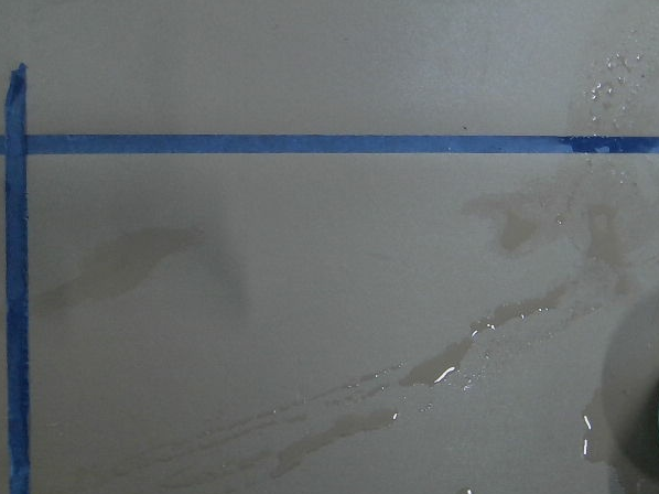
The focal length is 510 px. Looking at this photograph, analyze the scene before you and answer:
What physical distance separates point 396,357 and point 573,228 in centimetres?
13.0

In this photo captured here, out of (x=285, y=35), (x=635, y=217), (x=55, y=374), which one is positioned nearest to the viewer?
(x=55, y=374)

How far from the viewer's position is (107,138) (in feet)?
0.87

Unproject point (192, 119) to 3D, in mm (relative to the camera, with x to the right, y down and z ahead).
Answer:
(-72, -67, 271)

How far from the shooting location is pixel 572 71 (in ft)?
1.00

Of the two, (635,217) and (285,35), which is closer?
(285,35)

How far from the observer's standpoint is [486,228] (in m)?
0.29

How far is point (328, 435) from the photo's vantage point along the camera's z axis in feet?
0.90

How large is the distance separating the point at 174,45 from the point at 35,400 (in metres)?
0.20

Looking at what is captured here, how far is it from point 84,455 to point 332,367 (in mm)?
132

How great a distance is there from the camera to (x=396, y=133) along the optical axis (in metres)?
0.29

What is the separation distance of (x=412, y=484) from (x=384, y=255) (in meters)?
0.13

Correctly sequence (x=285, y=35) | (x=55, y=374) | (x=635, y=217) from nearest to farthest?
(x=55, y=374) < (x=285, y=35) < (x=635, y=217)

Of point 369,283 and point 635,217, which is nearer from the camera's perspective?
point 369,283

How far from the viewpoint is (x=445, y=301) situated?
0.29 meters

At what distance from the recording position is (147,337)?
263 millimetres

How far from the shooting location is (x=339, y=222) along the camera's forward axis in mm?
280

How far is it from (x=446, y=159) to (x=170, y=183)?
0.15 m

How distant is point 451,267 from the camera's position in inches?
11.37

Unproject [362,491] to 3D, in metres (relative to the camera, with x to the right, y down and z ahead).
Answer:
(0.018, 0.132, 0.276)

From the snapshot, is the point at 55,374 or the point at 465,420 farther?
the point at 465,420

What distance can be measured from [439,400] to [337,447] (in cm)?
6.1

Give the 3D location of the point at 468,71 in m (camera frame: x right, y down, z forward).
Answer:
(0.080, -0.101, 0.295)
